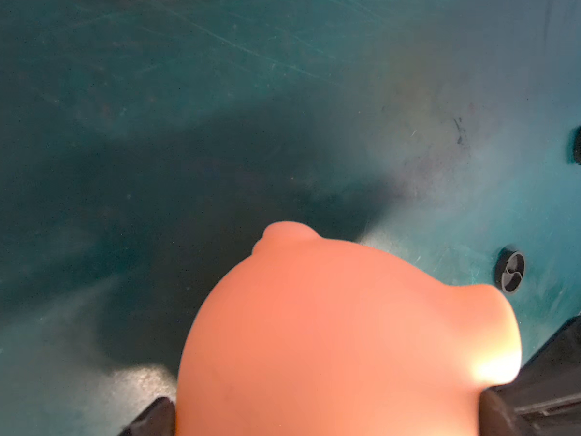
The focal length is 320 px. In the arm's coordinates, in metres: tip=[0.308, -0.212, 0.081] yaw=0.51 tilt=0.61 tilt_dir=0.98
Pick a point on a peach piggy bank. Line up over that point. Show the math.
Peach piggy bank: at (342, 359)
Going straight down, the gripper lands at: (324, 389)
Gap right in the picture ≈ -0.001 m
Gap up in the picture ≈ 0.017 m
Picture right, in the arm's axes = (cos(yaw), sin(yaw)) = (cos(0.51), sin(0.51)) = (0.873, 0.488)
Picture up, in the arm's axes = (-sin(yaw), cos(yaw)) = (-0.488, 0.873)
Move = gap right × picture right + gap up × picture up = -0.001 × (0.873, 0.488) + 0.017 × (-0.488, 0.873) = (-0.009, 0.014) m
Goal = tip + move = (0.308, -0.212) + (-0.009, 0.014) = (0.299, -0.198) m
Length of the move = √((-0.009)² + 0.014²) = 0.017 m
Lined up before the move (within 0.02 m)? 0.017 < 0.02, so yes
